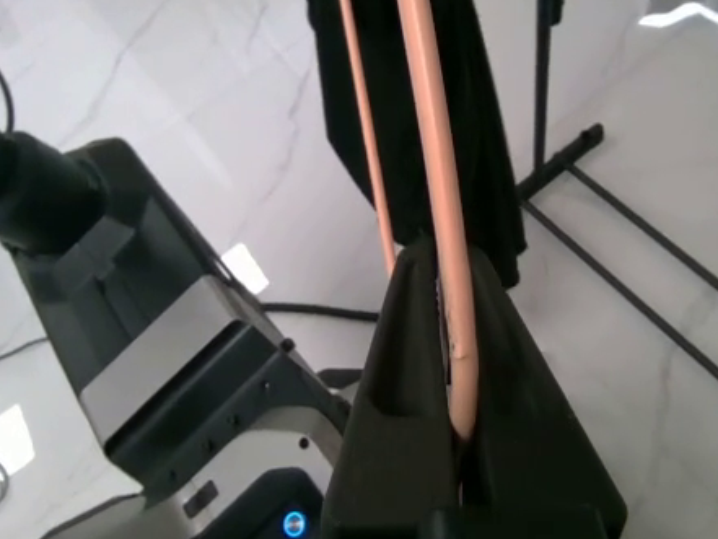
In this image, the depth of the spot at (134, 264) is roughly 0.45 m.
In this image, the depth of the spot at (223, 199) is roughly 1.43 m.
In this image, the depth of the spot at (624, 134) is roughly 1.21 m.
